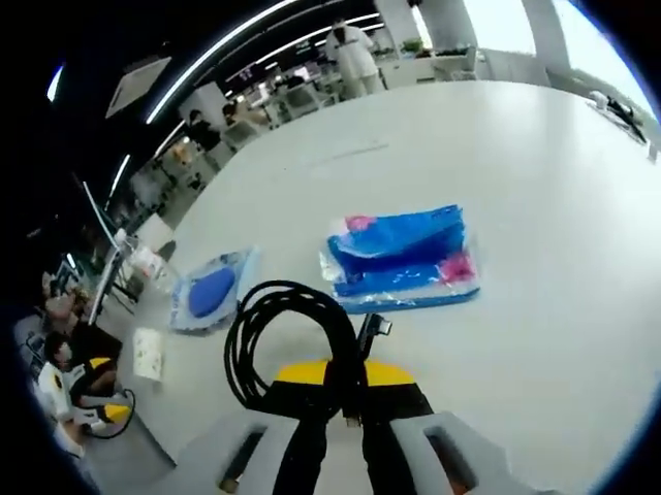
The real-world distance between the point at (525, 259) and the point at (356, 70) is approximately 258.2 cm.
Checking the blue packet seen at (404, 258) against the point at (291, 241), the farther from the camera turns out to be the point at (291, 241).
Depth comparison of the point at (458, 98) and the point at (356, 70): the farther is the point at (356, 70).
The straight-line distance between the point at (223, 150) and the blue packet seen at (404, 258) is 365.4 cm.
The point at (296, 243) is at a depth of 28.1 cm.
